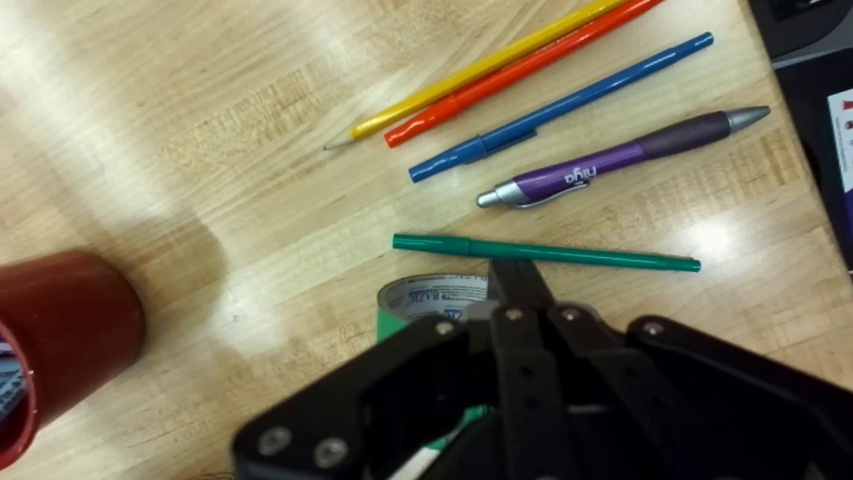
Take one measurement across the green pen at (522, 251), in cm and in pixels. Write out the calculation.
Physical size ≈ 15.5 cm
Edge pixels: (392, 240), (700, 267)
Size in the image = √((700 − 392)² + (267 − 240)²) = 309 px
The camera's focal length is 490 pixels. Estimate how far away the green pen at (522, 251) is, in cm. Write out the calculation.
Depth = focal length × physical size / size in the image = 490 × 15.5 / 309 = 24.6 cm
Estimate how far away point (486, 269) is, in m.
0.26
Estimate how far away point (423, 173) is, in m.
0.24
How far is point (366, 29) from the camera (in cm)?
24.1
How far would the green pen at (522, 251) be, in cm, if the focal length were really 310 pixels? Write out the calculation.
Depth = focal length × physical size / size in the image = 310 × 15.5 / 309 = 15.6 cm
